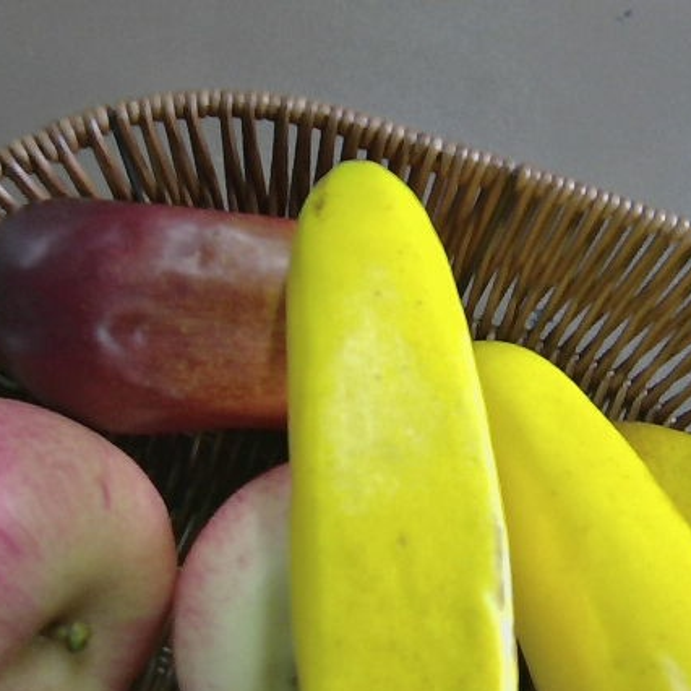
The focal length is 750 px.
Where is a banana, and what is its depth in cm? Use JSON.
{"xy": [399, 555], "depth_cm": 10.9}
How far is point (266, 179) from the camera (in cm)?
21.6
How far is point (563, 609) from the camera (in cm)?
13.2
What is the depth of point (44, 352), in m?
0.176
